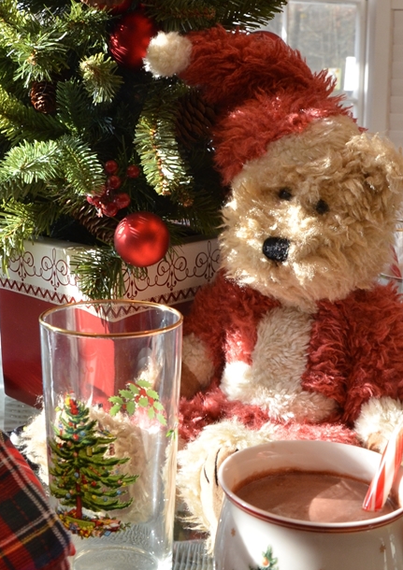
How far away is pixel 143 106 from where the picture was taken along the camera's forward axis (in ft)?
1.91

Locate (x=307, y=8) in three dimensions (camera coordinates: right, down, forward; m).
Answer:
(0.35, -0.92, 2.42)

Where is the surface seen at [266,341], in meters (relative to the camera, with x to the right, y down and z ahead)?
(0.05, 0.04, 0.58)

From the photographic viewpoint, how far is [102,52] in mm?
584

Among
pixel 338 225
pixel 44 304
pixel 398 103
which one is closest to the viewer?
pixel 338 225

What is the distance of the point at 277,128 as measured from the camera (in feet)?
1.77

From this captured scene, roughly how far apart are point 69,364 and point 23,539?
0.13 meters

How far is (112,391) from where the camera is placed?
386mm

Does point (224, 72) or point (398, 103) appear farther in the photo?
point (398, 103)

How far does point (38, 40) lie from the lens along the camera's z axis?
57 cm

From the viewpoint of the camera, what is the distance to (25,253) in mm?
637

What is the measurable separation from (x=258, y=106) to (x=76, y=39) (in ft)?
0.52

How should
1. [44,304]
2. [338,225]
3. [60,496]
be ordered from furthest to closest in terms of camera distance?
[44,304] → [338,225] → [60,496]

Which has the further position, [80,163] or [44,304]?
[44,304]

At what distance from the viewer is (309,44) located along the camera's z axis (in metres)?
2.46

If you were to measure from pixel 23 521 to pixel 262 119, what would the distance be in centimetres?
37

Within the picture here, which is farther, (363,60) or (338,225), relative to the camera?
(363,60)

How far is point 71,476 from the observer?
38 centimetres

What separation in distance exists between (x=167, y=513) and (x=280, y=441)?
0.08m

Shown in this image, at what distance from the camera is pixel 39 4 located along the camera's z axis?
2.10 feet

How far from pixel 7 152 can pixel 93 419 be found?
30cm

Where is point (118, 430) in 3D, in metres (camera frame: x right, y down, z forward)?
(-0.04, 0.08, 0.38)

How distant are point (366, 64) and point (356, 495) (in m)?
2.34
